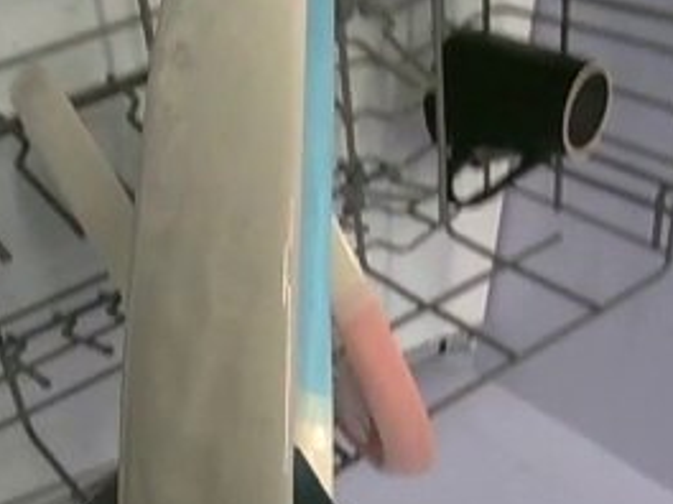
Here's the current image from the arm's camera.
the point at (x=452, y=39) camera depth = 56 centimetres
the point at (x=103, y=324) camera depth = 51 centimetres
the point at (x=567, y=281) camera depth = 68 centimetres
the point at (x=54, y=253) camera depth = 48 centimetres
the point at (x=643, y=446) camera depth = 68 centimetres
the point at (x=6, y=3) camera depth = 43 centimetres
